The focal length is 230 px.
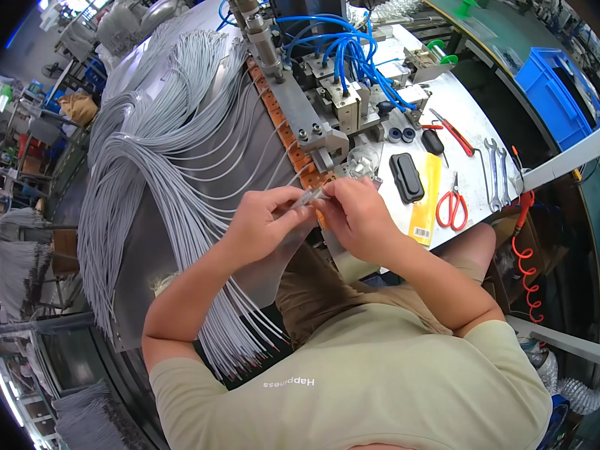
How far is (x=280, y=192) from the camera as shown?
268 millimetres

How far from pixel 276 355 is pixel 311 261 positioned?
27.1 cm

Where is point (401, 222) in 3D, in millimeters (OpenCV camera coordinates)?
(210, -5, 444)

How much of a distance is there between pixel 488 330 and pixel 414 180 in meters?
0.318

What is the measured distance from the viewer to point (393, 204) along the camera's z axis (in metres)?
0.457

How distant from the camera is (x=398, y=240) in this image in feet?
0.821

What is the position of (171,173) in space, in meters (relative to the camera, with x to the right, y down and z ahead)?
(-0.234, -0.094, 0.365)

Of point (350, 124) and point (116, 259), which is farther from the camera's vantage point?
point (116, 259)

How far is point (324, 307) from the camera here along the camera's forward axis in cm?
50.3

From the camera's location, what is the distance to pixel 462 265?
50.5 cm

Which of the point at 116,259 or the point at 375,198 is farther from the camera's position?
the point at 116,259

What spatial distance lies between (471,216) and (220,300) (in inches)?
21.21

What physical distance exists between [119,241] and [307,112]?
18.86 inches

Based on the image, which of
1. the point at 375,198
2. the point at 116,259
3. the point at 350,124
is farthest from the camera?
the point at 116,259

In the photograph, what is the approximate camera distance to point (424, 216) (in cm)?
43.2

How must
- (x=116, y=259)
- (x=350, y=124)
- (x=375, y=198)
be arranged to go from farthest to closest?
(x=116, y=259)
(x=350, y=124)
(x=375, y=198)

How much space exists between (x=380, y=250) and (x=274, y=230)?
12.2 cm

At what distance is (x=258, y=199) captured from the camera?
0.256 meters

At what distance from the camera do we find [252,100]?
1.391 feet

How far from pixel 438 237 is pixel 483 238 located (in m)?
0.229

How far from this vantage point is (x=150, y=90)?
54.6cm

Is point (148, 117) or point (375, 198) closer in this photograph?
point (375, 198)

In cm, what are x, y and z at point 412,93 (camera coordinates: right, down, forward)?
(22.2, -26.7, 37.0)
